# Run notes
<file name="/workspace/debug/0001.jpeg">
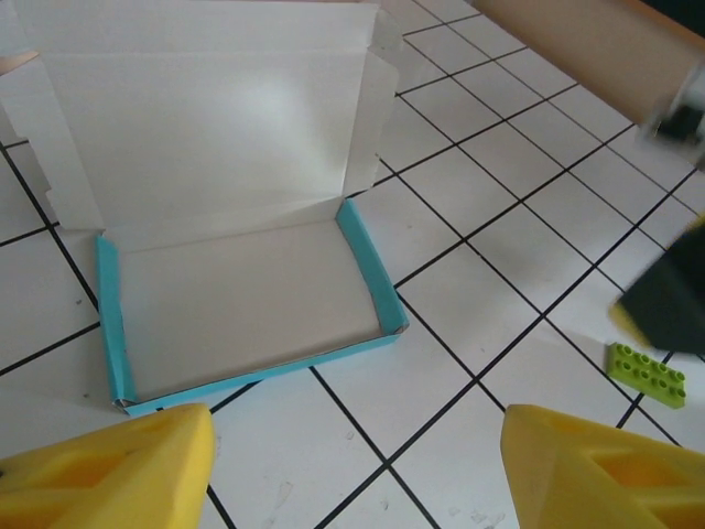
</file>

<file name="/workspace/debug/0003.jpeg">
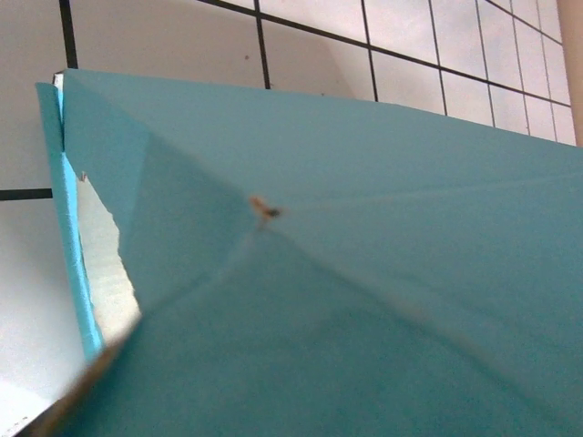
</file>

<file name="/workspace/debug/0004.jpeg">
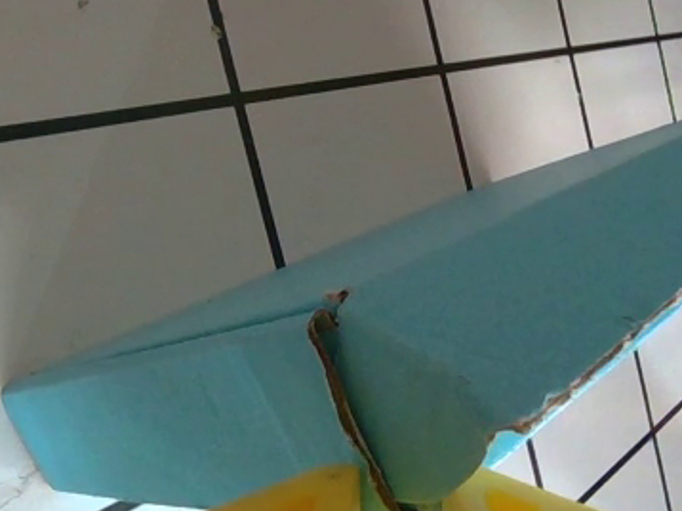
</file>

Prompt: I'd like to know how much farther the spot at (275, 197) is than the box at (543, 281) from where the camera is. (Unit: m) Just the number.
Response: 0.142

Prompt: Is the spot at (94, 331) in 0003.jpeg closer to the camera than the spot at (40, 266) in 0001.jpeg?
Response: Yes

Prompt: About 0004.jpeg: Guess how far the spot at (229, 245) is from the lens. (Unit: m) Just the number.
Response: 0.230

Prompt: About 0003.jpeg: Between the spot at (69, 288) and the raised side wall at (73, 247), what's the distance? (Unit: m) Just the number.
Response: 0.016

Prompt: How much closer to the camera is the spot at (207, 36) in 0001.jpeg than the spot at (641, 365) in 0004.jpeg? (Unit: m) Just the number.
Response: 0.136

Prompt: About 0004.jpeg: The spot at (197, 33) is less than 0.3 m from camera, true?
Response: Yes

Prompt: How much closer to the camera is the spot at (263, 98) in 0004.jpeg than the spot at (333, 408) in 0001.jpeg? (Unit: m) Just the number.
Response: 0.069

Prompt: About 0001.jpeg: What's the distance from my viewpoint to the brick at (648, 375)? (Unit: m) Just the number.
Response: 0.364

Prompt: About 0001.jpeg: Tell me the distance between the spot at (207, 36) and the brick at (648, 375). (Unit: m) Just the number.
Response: 0.418

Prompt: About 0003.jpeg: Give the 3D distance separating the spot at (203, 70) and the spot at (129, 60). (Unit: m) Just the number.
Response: 0.037

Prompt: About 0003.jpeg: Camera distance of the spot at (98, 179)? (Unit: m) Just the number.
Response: 0.105

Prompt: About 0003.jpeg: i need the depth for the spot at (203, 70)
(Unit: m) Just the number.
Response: 0.186

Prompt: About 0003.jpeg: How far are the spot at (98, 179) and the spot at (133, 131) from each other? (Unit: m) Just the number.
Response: 0.028

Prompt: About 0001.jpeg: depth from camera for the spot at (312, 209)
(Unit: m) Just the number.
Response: 0.390

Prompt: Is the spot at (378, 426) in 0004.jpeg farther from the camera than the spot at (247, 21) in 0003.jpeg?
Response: No

